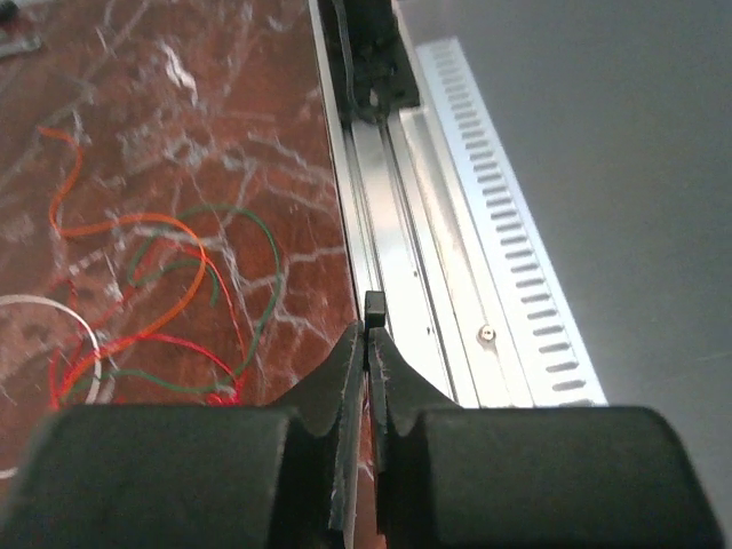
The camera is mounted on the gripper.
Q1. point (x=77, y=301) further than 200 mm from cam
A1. Yes

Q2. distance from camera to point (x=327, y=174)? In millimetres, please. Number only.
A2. 351

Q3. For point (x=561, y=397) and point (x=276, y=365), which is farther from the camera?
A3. point (x=276, y=365)

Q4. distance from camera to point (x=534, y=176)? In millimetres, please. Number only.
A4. 315

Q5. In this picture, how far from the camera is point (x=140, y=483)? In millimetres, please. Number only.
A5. 31

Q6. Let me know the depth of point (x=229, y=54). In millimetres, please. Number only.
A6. 441

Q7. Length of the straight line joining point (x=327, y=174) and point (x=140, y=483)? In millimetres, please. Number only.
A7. 334

